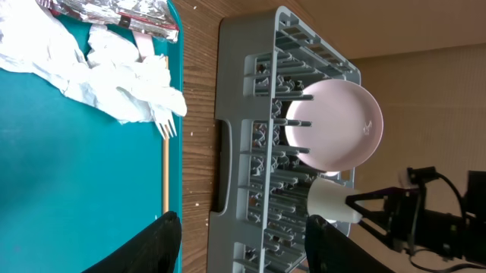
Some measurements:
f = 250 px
[INFO] the grey rack at pixel x=250, y=80 distance (gripper tips): 29.7 cm
[INFO] sideways alignment to the foil wrapper at pixel x=142, y=15: left: 10.5 cm
[INFO] the foil wrapper at pixel x=142, y=15 forward offset from the fingertips along the gripper's axis: 21.3 cm
[INFO] the foil wrapper at pixel x=142, y=15 vertical alignment error from the gripper's centerline, hand camera: up: 7.4 cm
